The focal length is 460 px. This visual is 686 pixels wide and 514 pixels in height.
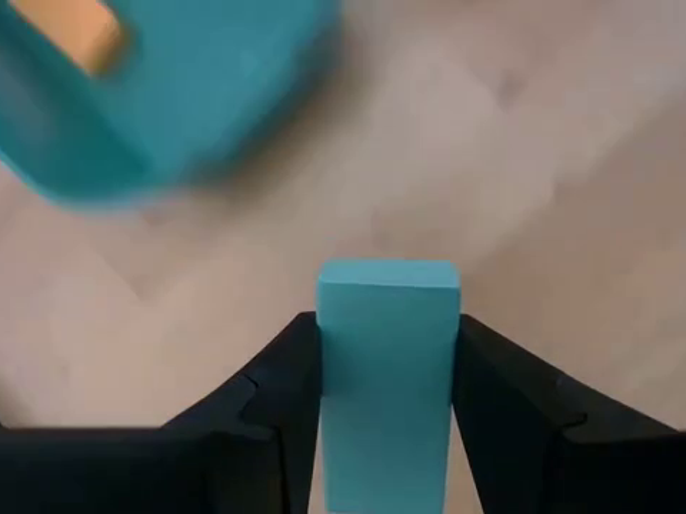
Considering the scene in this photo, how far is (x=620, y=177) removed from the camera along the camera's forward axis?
0.210 meters

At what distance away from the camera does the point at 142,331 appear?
0.243m

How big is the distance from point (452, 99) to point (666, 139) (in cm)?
9.7

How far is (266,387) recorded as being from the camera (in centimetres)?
7.0

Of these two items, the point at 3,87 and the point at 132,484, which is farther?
the point at 3,87

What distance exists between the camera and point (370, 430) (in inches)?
3.91

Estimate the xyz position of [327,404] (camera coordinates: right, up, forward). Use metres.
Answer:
(-0.003, -0.032, 0.099)

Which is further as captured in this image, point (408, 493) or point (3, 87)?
point (3, 87)

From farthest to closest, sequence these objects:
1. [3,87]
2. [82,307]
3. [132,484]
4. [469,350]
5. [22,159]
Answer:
[82,307], [3,87], [22,159], [469,350], [132,484]

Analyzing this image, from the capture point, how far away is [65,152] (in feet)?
0.622

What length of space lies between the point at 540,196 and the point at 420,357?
0.151 m

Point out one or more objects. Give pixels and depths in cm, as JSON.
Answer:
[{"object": "teal block", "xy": [388, 357], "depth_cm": 9.4}]

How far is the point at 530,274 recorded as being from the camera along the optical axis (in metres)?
0.218

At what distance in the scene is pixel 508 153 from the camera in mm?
215

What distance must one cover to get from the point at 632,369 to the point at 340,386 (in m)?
0.182

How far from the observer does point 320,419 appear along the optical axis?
10.1 cm

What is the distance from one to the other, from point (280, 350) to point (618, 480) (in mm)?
55

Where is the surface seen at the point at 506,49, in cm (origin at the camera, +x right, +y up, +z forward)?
(7.5, 9.5, 21.2)
